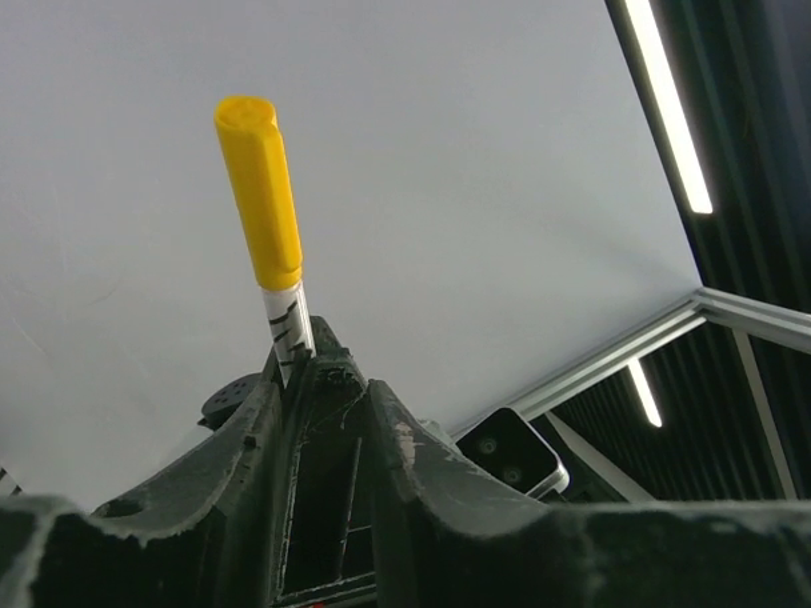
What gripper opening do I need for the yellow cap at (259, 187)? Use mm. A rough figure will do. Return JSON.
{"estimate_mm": 11}

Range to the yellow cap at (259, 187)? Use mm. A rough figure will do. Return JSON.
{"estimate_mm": 115}

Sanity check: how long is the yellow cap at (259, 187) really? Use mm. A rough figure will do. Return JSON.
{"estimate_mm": 42}

